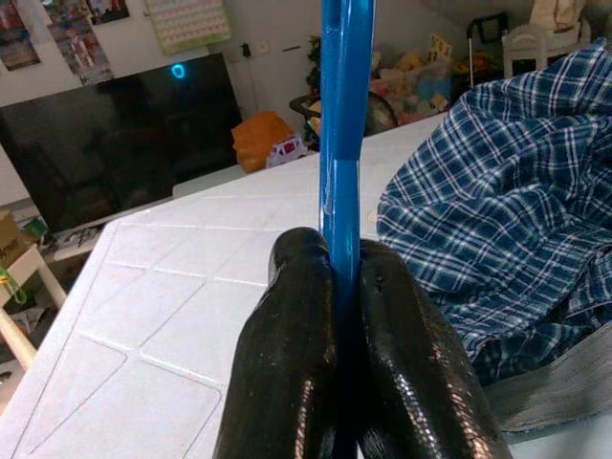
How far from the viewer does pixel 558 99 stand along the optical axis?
0.932 feet

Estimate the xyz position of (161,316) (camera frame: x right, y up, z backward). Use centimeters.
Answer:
(-14.8, -8.4, -38.4)

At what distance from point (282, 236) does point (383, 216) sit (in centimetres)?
23.1

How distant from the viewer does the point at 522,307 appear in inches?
9.20

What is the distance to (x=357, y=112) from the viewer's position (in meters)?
0.081

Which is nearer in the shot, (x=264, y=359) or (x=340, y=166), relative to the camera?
(x=264, y=359)

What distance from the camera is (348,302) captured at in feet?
0.244

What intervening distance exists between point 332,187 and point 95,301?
45.8cm

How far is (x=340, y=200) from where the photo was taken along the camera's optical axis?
0.265 feet

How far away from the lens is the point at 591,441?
17.4cm

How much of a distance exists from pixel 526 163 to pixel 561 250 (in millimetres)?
65

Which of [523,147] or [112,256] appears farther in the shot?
[112,256]

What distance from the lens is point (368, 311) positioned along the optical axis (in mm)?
67

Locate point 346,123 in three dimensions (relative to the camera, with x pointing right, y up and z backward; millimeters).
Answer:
(8, 23, -82)

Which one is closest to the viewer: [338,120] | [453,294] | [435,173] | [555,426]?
[338,120]

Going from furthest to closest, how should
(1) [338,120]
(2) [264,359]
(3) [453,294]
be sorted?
1. (3) [453,294]
2. (1) [338,120]
3. (2) [264,359]

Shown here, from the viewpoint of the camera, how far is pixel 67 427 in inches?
10.73

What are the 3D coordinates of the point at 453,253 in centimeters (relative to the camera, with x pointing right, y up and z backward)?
(9.9, -1.5, -27.0)

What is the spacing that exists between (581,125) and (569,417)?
184mm

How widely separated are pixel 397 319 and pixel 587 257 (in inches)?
9.18

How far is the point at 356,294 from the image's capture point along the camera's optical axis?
75 mm

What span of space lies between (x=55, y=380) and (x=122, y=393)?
8.3 centimetres

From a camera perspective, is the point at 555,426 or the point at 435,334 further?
the point at 555,426
